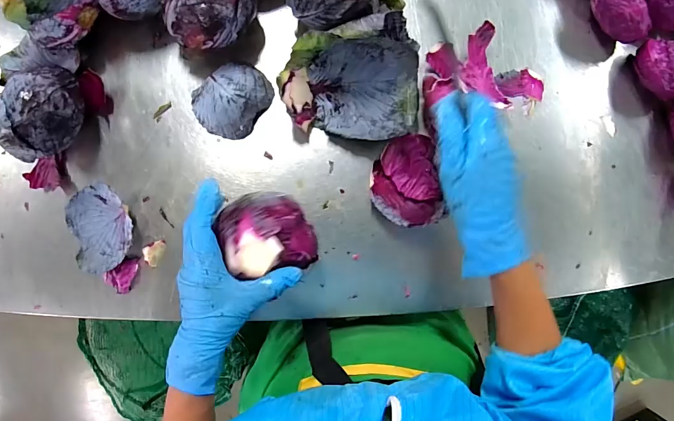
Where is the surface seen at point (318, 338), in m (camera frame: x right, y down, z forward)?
(-0.020, 0.154, 0.454)

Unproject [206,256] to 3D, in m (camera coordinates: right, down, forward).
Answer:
(-0.119, 0.041, 0.340)

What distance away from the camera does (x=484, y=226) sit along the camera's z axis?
303 mm

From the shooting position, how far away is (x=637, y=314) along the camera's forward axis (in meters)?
0.850

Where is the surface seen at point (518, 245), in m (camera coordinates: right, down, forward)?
(0.156, 0.027, 0.307)

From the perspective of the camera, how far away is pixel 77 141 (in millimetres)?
470

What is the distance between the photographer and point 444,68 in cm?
46.9

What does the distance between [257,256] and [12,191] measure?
451mm

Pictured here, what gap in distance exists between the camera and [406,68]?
0.427m

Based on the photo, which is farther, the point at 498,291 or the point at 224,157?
the point at 224,157

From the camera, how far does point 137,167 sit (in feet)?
1.523

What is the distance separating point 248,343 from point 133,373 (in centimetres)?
26.9

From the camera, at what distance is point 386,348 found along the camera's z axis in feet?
1.407

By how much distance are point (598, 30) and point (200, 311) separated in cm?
72.3

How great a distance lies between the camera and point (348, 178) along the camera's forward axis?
0.469m

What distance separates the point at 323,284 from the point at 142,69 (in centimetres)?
38.5

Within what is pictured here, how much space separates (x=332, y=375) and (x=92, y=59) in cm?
55.2

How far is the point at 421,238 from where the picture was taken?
504mm

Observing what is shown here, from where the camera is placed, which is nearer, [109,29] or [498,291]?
[498,291]

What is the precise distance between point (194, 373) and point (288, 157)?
271 millimetres

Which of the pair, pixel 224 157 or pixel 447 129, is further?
pixel 224 157
